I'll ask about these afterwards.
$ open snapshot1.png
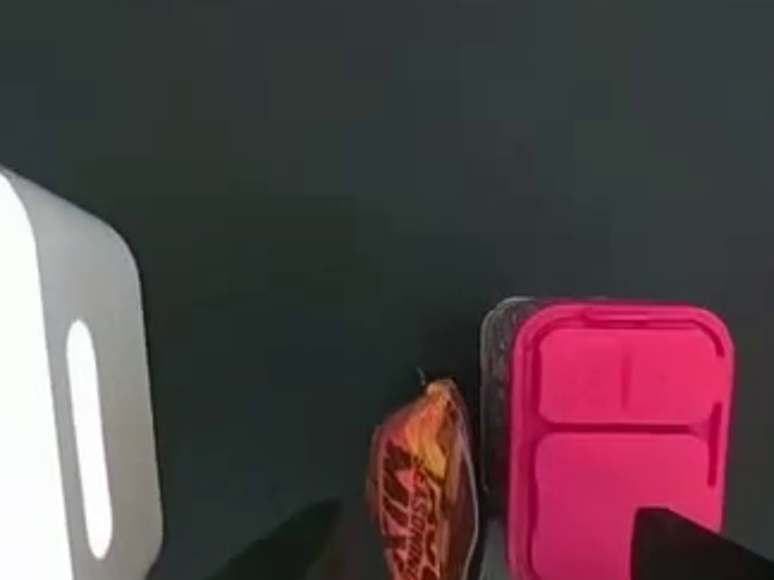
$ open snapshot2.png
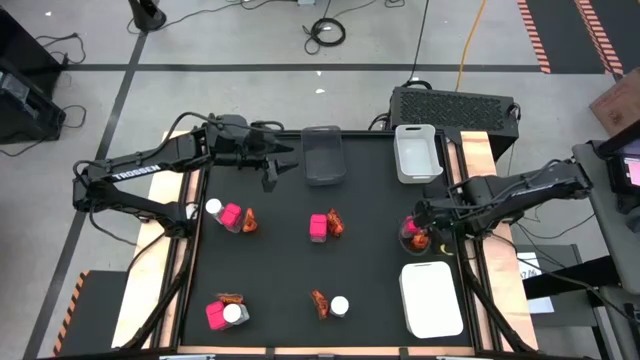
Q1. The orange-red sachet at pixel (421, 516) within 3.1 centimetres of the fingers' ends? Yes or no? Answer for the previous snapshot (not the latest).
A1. no

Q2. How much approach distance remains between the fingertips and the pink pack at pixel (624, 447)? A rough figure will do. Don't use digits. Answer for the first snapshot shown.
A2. six centimetres

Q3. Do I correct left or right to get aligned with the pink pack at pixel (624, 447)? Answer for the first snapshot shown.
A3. right

